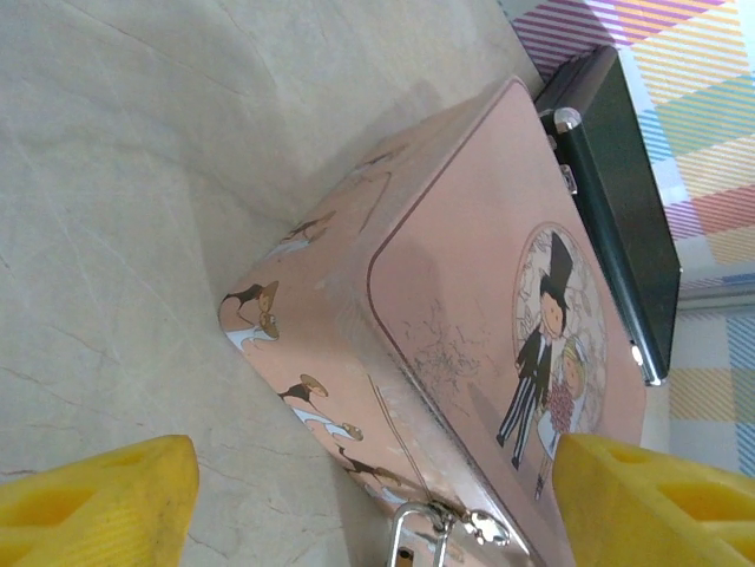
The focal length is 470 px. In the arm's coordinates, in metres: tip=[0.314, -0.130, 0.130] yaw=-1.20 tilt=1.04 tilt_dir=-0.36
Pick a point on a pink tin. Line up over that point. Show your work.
Pink tin: at (431, 321)
Where the gripper would land: (140, 434)
Error right in the image ≈ 0.054 m
Error up in the image ≈ 0.037 m
Image right, in the arm's axes = (cos(yaw), sin(yaw)) = (cos(-1.20), sin(-1.20)) = (0.362, -0.932)
Image up, in the arm's axes = (-sin(yaw), cos(yaw)) = (0.932, 0.362)
Move = error right * image right + error up * image up = 0.054 * (0.362, -0.932) + 0.037 * (0.932, 0.362) = (0.054, -0.037) m
New position = tip + move = (0.314, -0.130) + (0.054, -0.037) = (0.368, -0.167) m
Length of the move = sqrt(0.054^2 + (-0.037)^2) = 0.065 m
Lined up to begin with (within 0.02 m)? 0.065 >= 0.02, so no
